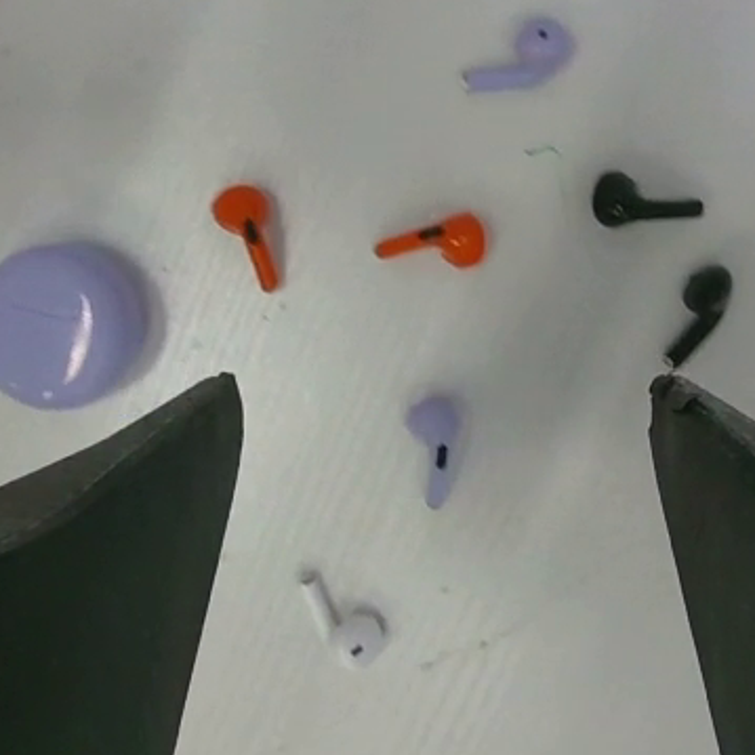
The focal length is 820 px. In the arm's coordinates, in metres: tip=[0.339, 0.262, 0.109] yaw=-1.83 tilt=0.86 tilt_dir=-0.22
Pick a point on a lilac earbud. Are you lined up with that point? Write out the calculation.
Lilac earbud: at (545, 45)
Where the gripper would land, going straight down: (460, 344)
Offset right in the image ≈ 0.025 m
Offset up in the image ≈ 0.086 m
Image right, in the arm's axes = (cos(yaw), sin(yaw)) = (cos(-1.83), sin(-1.83)) = (-0.256, -0.967)
Image up, in the arm's axes = (-sin(yaw), cos(yaw)) = (0.967, -0.256)
Move = offset right * image right + offset up * image up = 0.025 * (-0.256, -0.967) + 0.086 * (0.967, -0.256) = (0.077, -0.046) m
Goal = tip + move = (0.339, 0.262) + (0.077, -0.046) = (0.416, 0.216) m
Distance to move = sqrt(0.077^2 + (-0.046)^2) = 0.090 m
Lined up (within 0.02 m)? 0.090 >= 0.02, so no
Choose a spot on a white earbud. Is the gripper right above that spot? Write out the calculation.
White earbud: at (358, 638)
Where the gripper would land, going straight down: (460, 344)
Offset right in the image ≈ -0.033 m
Offset up in the image ≈ -0.091 m
Image right, in the arm's axes = (cos(yaw), sin(yaw)) = (cos(-1.83), sin(-1.83)) = (-0.256, -0.967)
Image up, in the arm's axes = (-sin(yaw), cos(yaw)) = (0.967, -0.256)
Move = offset right * image right + offset up * image up = -0.033 * (-0.256, -0.967) + (-0.091) * (0.967, -0.256) = (-0.080, 0.055) m
Goal = tip + move = (0.339, 0.262) + (-0.080, 0.055) = (0.259, 0.317) m
Distance to move = sqrt((-0.080)^2 + 0.055^2) = 0.097 m
Lined up (within 0.02 m)? 0.097 >= 0.02, so no
